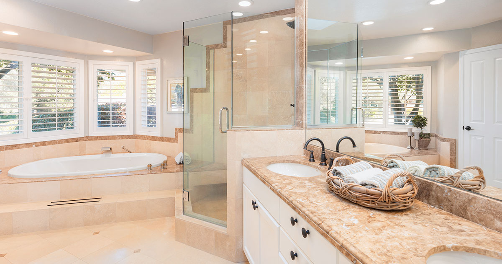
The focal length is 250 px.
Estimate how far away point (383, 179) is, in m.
1.013
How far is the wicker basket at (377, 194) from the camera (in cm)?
93.6
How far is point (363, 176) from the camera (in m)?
1.136
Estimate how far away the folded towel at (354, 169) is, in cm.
126.0
